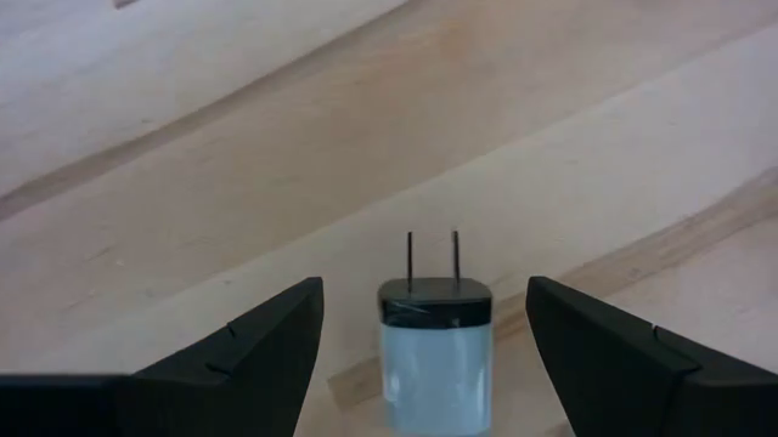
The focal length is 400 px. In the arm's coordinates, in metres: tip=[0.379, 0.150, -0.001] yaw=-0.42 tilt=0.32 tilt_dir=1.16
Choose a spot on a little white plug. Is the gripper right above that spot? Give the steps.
Little white plug: pixel (434, 352)
Spot straight below the gripper: (428, 290)
Offset right in the image: about 0.000 m
Offset up in the image: about -0.010 m
Image right, in the arm's axes = (cos(yaw), sin(yaw)) = (cos(-0.42), sin(-0.42)) = (0.913, -0.408)
Image up, in the arm's axes = (-sin(yaw), cos(yaw)) = (0.408, 0.913)
Move = offset right * image right + offset up * image up = 0.000 * (0.913, -0.408) + (-0.010) * (0.408, 0.913) = (-0.004, -0.009) m
Goal = tip + move = (0.379, 0.150) + (-0.004, -0.009) = (0.375, 0.141) m
Length of the move = sqrt((-0.004)^2 + (-0.009)^2) = 0.010 m
Lined up (within 0.02 m)? 0.010 < 0.02, so yes
